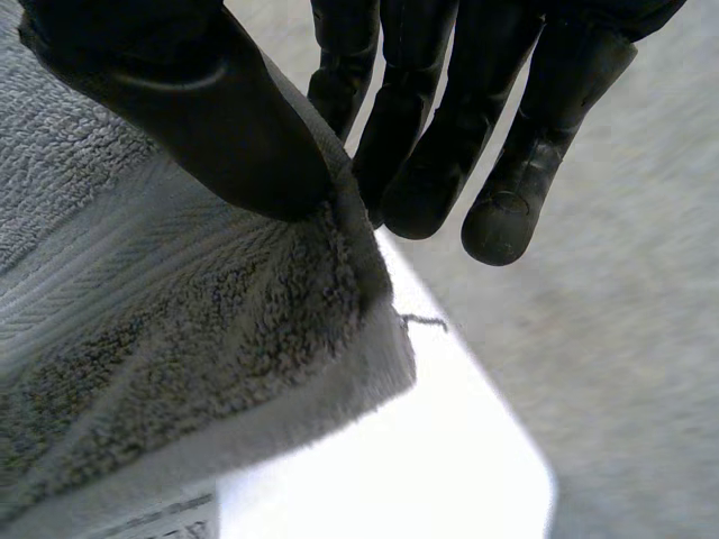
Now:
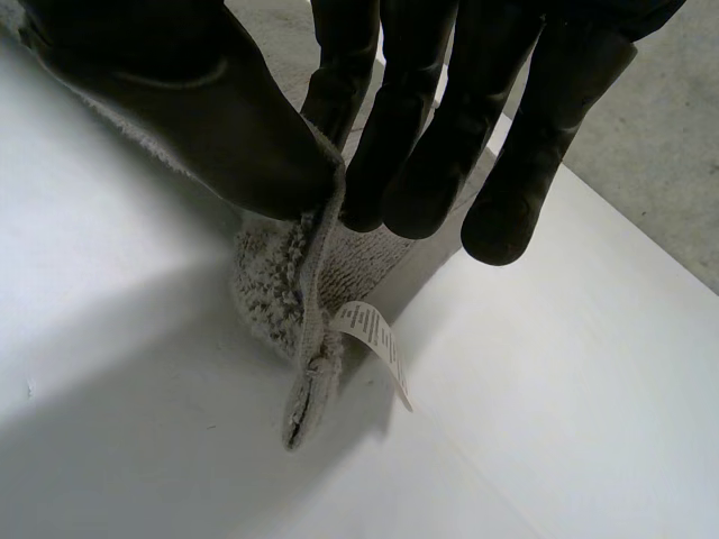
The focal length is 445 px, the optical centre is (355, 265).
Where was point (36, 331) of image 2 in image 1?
out of view
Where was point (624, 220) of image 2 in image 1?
[456, 346]
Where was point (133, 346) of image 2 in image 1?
out of view
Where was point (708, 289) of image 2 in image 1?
[508, 412]
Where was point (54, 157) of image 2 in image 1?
out of view
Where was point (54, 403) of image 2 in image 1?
out of view
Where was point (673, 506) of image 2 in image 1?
out of view
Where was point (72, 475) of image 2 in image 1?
out of view
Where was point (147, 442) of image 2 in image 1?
out of view
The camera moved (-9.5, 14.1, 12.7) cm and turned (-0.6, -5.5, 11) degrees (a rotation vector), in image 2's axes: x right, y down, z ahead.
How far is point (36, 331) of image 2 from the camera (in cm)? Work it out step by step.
Match in image 1: out of view, so can't triangulate
Depth by eye ≈ 12.4 cm
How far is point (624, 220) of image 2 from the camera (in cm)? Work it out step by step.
Match in image 1: (456, 346)
Lens distortion: small
Without the rotation = (456, 346) rotated by (0.6, 5.5, -11) degrees = (515, 318)
Disparity in x = 515 - 624 = -109 px
Pixels from centre = 515 - 355 = 160 px
Depth = (focal length * move right - pixels from centre * move ahead) / disparity = (445 * (-9.5) - 160 * 12.7) / (-109) = (-4227.5 - 2032) / (-109) = -6259.5 / (-109) = 57.4 cm
